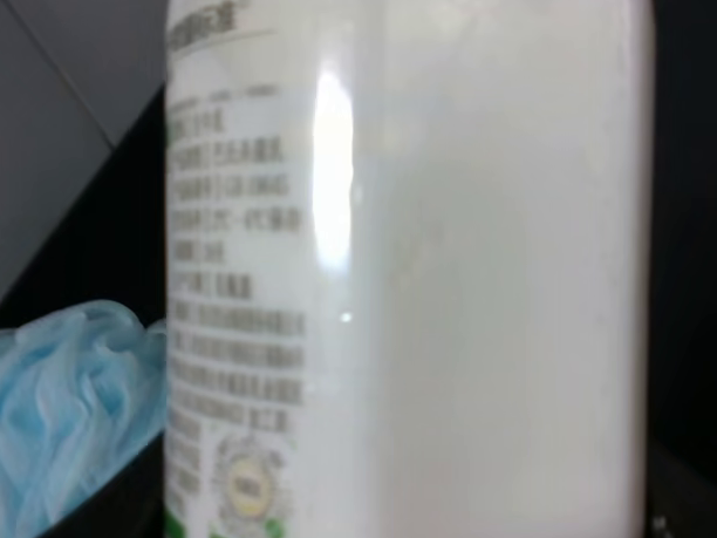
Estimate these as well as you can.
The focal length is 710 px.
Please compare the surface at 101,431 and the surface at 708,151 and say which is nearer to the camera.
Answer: The surface at 101,431.
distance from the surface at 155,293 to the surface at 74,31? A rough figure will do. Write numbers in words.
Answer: Twenty-six centimetres.
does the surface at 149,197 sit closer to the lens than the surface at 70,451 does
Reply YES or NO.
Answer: NO.
